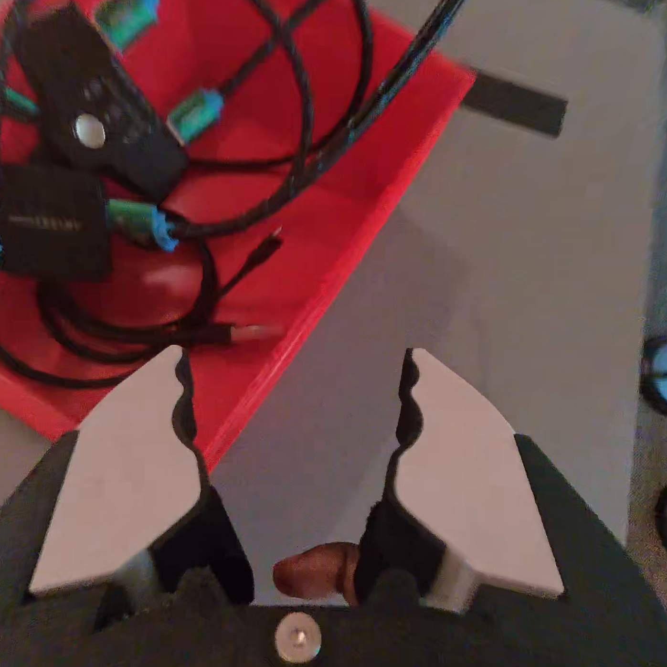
the spot at pixel (198, 513)/the spot at pixel (579, 61) farther from lens	the spot at pixel (579, 61)
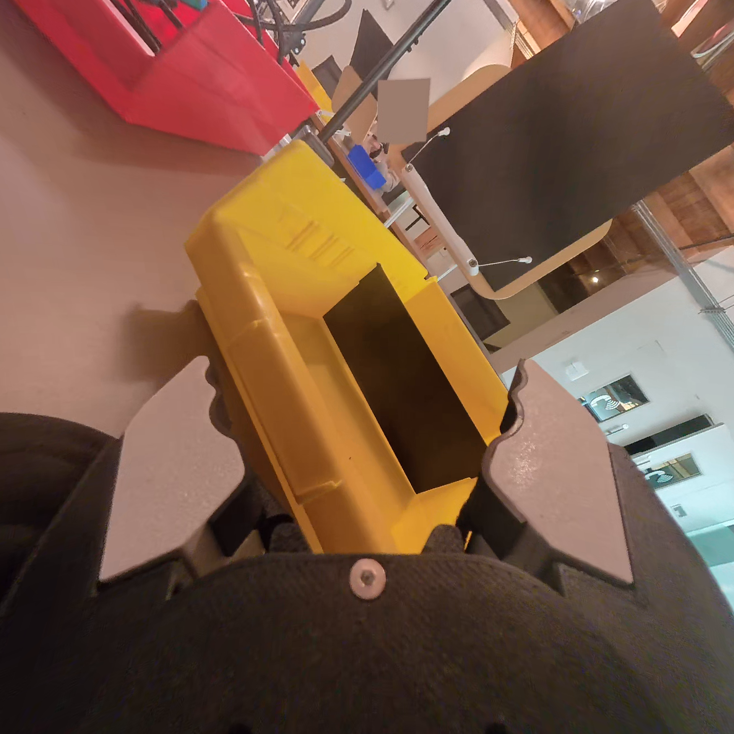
the spot at pixel (320, 0)/the spot at pixel (401, 358) farther from lens	the spot at pixel (320, 0)
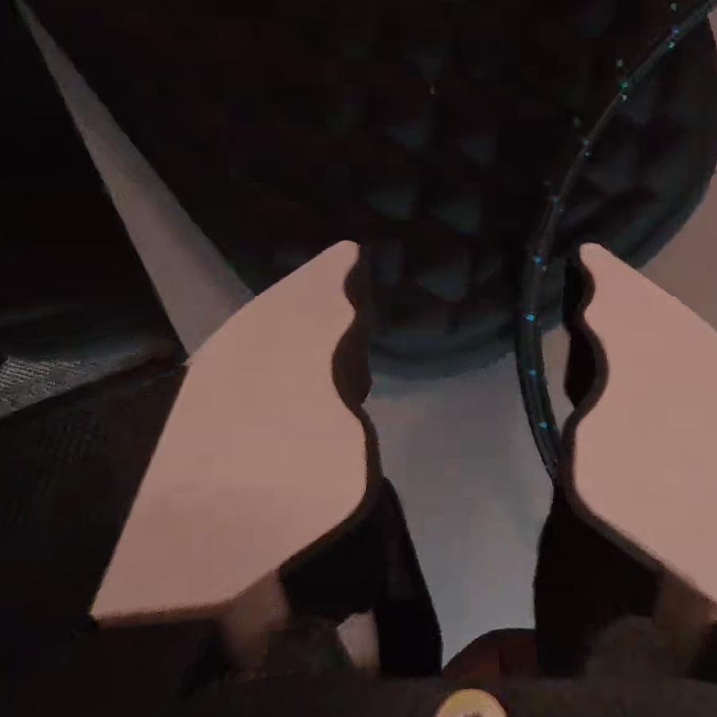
the spot at pixel (188, 286)/the spot at pixel (187, 567) farther from lens	the spot at pixel (188, 286)
